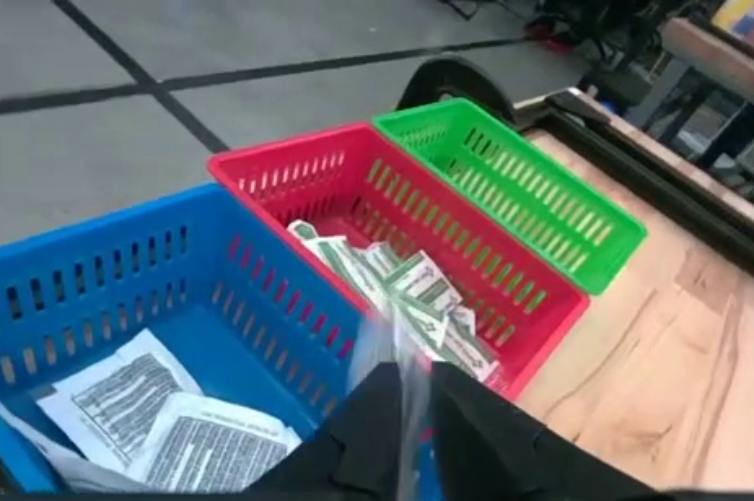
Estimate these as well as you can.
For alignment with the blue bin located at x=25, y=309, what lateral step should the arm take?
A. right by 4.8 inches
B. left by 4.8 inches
B
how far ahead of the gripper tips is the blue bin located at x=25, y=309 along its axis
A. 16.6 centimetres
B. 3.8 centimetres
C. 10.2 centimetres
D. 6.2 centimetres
D
